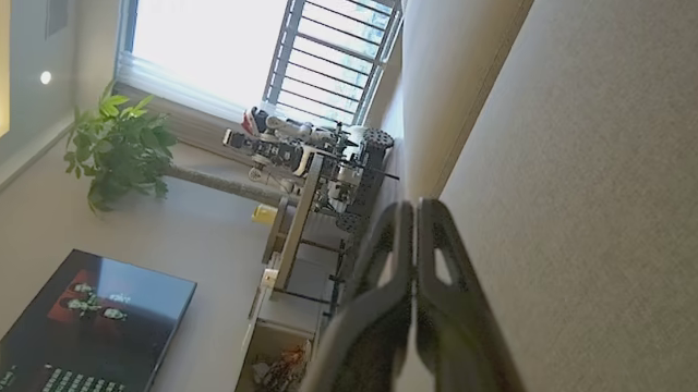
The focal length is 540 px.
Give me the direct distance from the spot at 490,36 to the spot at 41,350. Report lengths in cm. about 281 cm
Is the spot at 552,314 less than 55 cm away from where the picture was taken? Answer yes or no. yes
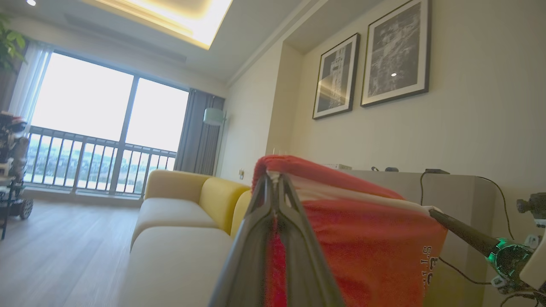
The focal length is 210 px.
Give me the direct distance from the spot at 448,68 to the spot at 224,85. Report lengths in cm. about 295 cm
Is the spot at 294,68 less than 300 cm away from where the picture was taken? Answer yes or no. yes
